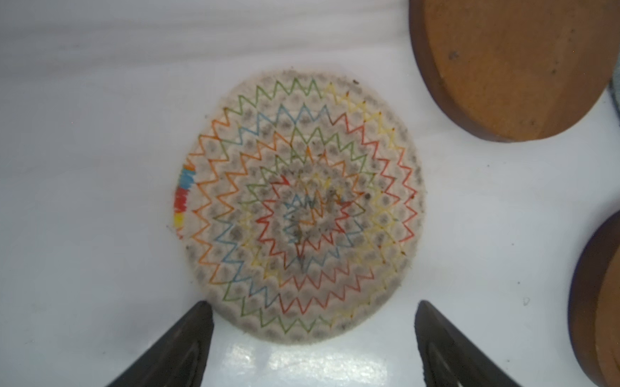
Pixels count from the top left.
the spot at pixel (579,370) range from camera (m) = 0.133
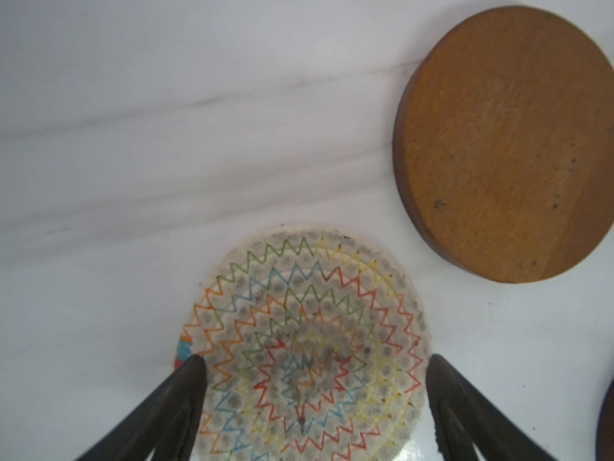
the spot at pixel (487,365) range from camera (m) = 0.114
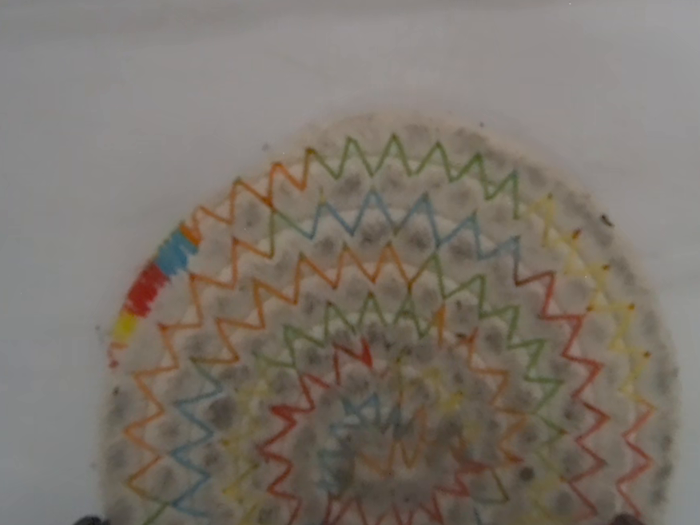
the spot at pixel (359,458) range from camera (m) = 0.095
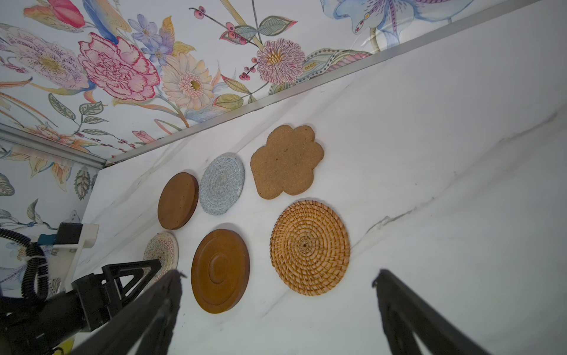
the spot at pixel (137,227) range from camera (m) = 0.452
